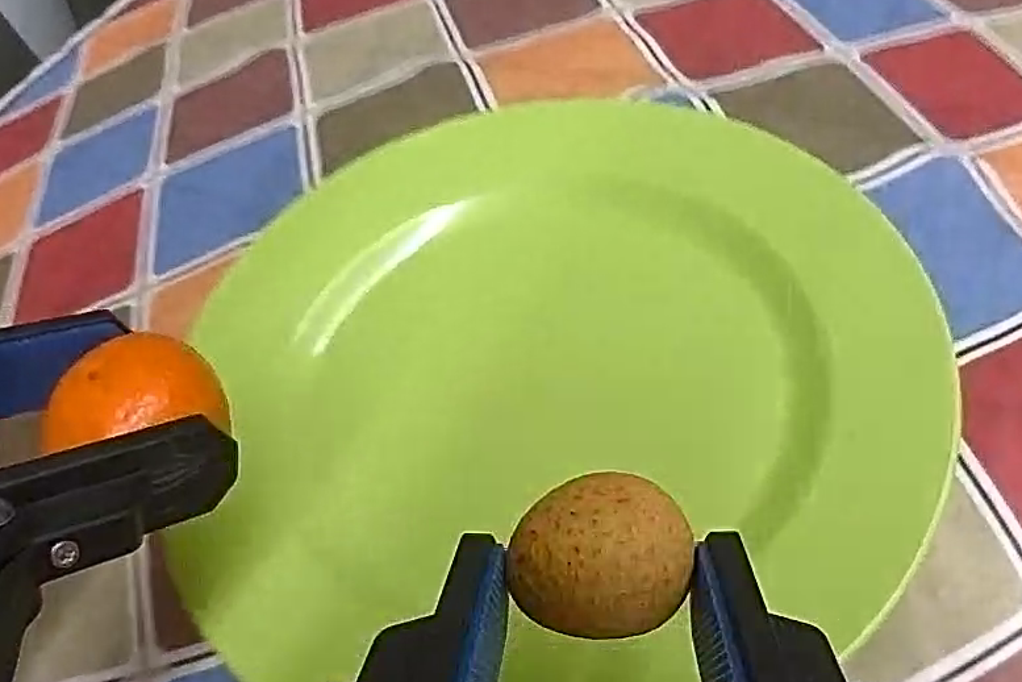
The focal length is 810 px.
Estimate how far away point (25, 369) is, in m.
0.137
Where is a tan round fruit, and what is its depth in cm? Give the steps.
Position in the image: (597, 561)
Opposite edges: (508, 556), (692, 556)
Span in pixels = 692 − 508 = 184 px
Actual span ≈ 2.6 cm
Depth = focal length × actual span ÷ span in pixels = 810 × 2.6 ÷ 184 = 11.4 cm
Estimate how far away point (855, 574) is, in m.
0.166
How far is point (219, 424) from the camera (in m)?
0.143
